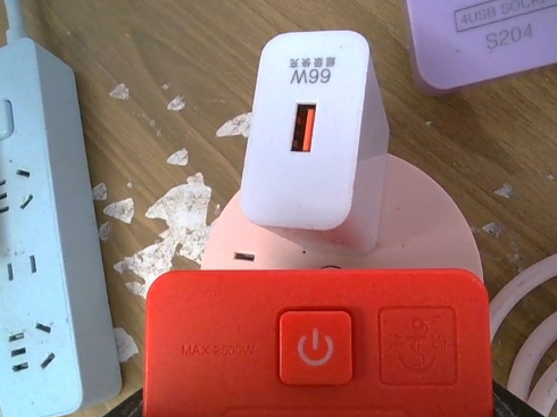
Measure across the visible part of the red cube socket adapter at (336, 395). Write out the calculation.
Real size ≈ 5.8 cm
Endpoints: (144, 395), (491, 395)
Size in pixels = 491 - 144 = 347 px
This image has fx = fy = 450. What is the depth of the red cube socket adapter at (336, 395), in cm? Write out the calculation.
Depth = focal length × real size / size in pixels = 450 × 5.8 / 347 = 7.5 cm
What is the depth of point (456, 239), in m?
0.143
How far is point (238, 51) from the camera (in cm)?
20.7
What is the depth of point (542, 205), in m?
0.165
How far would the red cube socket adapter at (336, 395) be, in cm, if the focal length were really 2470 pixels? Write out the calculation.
Depth = focal length × real size / size in pixels = 2470 × 5.8 / 347 = 41.3 cm
